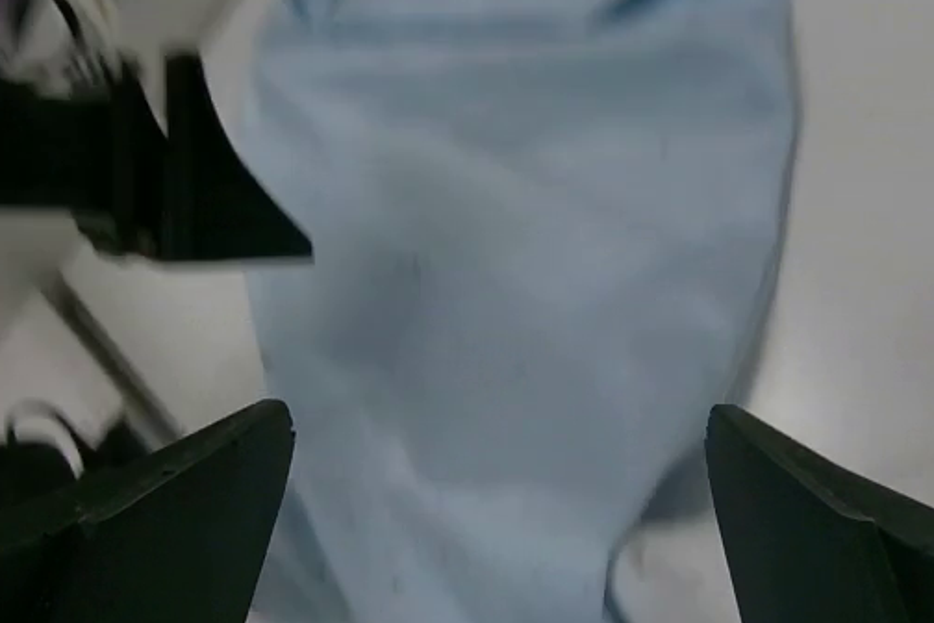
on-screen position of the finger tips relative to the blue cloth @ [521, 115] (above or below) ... below
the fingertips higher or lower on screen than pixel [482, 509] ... higher
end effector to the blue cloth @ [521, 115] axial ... 13.4 inches
